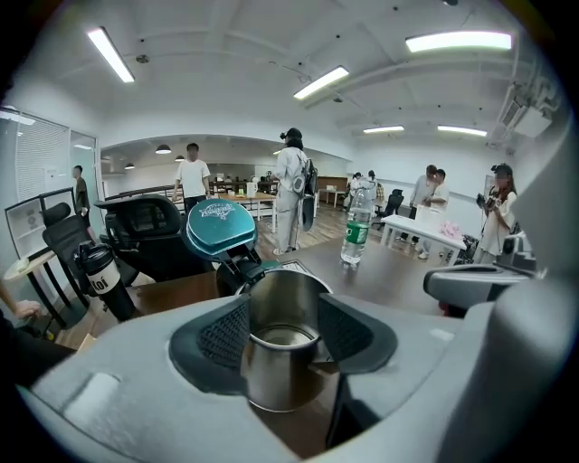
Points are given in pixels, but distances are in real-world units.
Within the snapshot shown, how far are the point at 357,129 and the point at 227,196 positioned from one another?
16.881 feet

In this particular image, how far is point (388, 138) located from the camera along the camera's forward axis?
3.696 metres

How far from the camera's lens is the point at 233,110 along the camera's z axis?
256.4 centimetres

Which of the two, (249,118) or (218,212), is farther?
(249,118)

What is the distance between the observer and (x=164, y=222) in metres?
0.346

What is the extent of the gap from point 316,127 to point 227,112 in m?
2.710

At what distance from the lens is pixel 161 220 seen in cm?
33.8

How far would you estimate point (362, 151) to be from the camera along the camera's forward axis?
4582 mm

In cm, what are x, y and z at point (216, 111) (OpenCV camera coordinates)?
(-161.1, -272.5, 239.1)

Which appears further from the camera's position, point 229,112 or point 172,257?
point 229,112

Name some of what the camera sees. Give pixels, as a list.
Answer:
- kettle (282,270)

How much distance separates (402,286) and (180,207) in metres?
4.196

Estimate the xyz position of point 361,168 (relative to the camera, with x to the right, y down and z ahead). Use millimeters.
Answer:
(2998, -2389, 4782)

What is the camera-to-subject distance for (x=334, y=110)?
3301 millimetres

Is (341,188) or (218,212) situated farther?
(341,188)

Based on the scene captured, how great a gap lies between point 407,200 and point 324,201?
3.297 metres

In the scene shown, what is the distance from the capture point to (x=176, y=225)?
37.6 centimetres

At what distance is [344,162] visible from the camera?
204.58 inches
